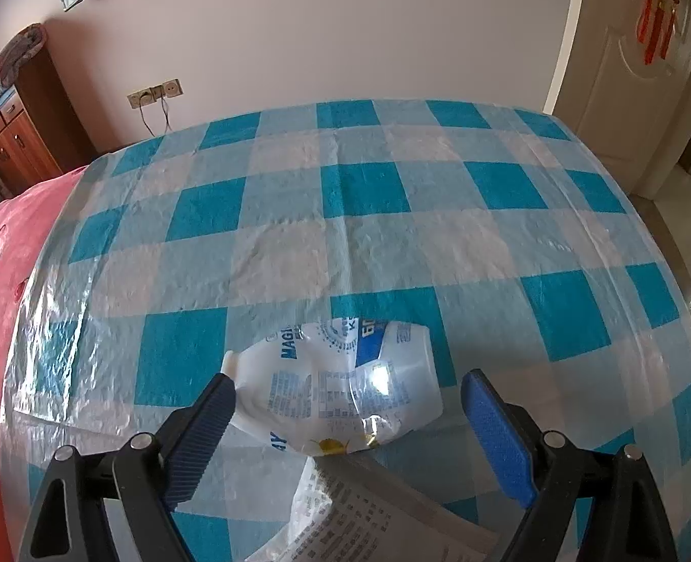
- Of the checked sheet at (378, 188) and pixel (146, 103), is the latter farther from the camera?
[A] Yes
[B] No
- A
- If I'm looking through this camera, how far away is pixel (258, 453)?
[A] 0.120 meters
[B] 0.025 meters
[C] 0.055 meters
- A
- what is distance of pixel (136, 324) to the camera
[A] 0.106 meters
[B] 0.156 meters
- B
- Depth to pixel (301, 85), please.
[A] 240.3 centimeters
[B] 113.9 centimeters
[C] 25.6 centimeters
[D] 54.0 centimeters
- B
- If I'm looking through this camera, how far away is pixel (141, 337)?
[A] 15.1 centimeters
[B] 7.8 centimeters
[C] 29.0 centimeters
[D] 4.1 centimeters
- A
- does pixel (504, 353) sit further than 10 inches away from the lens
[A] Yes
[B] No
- B
